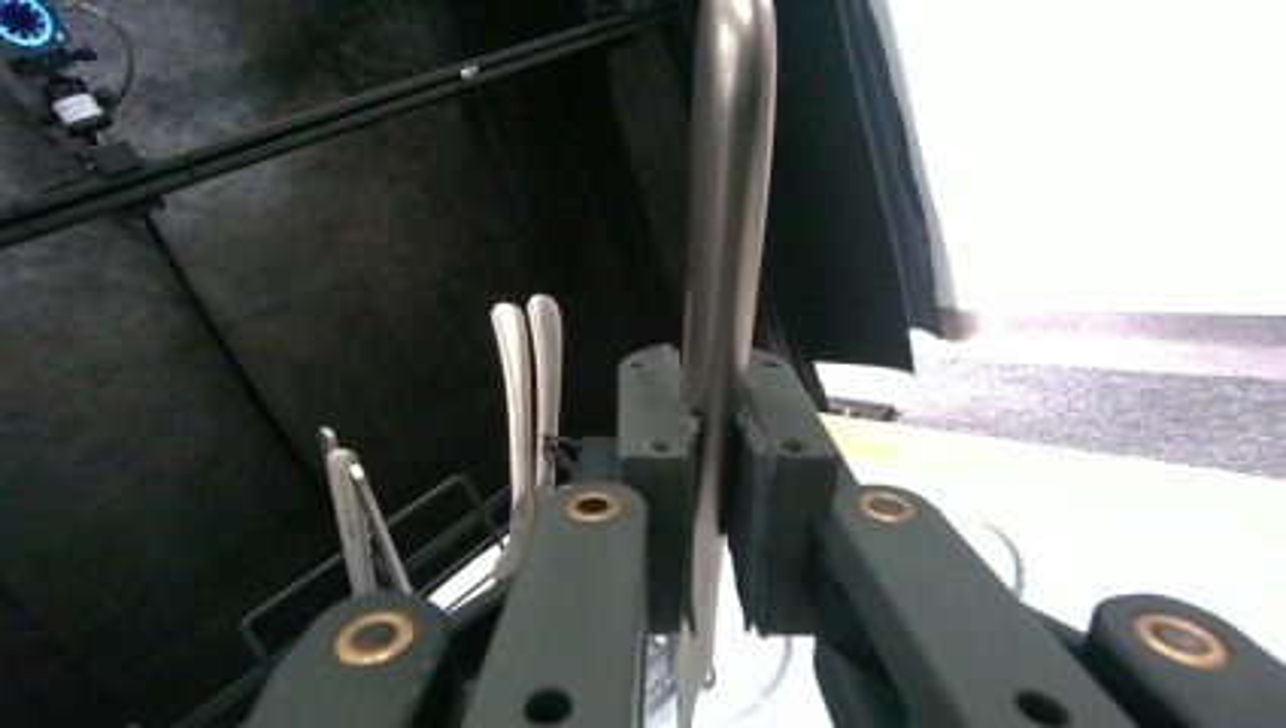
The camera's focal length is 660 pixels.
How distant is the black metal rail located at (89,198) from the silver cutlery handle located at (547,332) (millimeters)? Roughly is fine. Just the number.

810

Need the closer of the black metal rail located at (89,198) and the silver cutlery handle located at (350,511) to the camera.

silver cutlery handle

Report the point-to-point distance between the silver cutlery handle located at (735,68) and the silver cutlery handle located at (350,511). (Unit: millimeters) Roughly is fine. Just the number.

251

